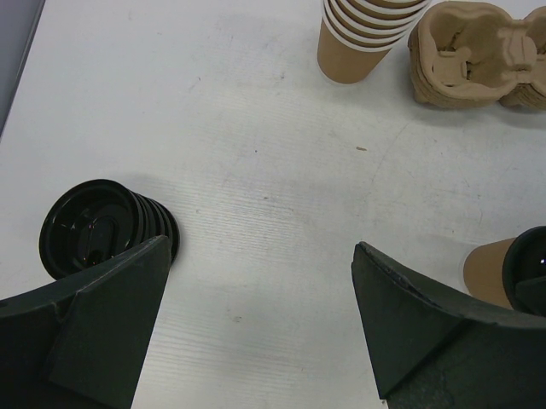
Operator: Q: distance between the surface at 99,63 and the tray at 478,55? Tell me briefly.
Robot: Just about 16.8 inches.
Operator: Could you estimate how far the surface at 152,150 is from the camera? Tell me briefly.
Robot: Depth: 14.5 inches.
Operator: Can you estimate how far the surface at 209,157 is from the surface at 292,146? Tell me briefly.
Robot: The distance is about 3.7 inches.
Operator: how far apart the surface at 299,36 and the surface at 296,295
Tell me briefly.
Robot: Roughly 11.9 inches.
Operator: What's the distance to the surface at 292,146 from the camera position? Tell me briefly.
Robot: The camera is 14.9 inches from the surface at 292,146.
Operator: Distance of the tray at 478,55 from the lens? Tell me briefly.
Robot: Looks like 14.5 inches.
